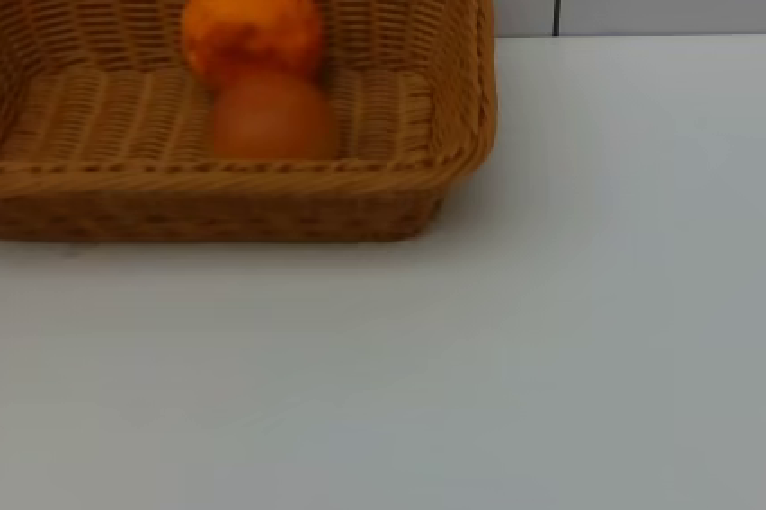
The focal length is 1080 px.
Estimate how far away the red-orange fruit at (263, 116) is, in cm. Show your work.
Real span ≈ 6.2 cm
Edges: (211, 116), (335, 116)
Apparent span = 335 - 211 = 124 px
Depth = focal length · real span / apparent span = 1080 · 6.2 / 124 = 54.0 cm
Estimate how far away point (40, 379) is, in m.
0.496
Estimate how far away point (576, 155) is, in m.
0.600
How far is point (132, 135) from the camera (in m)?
0.606
